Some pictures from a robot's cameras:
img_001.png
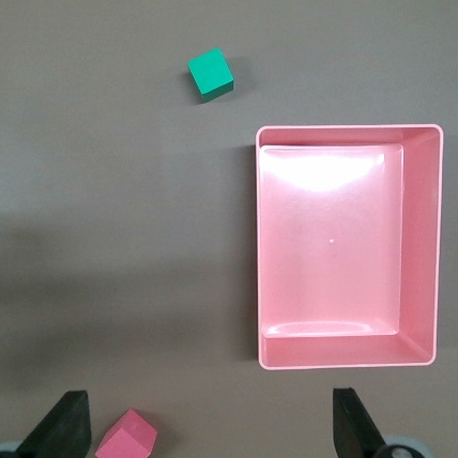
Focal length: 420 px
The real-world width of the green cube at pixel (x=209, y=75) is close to 5.3 cm.
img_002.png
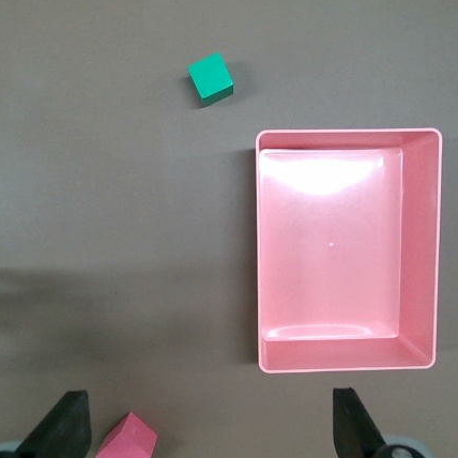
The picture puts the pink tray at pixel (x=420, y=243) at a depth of 59.3 cm.
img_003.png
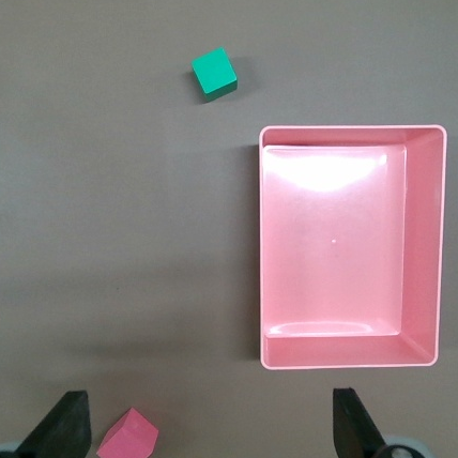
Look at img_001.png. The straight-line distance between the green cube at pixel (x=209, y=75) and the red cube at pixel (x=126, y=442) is 54.1 cm.
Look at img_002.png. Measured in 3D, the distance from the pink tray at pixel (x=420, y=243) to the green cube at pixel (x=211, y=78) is 37.6 cm.
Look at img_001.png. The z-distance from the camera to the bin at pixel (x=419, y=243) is 59.6 cm.
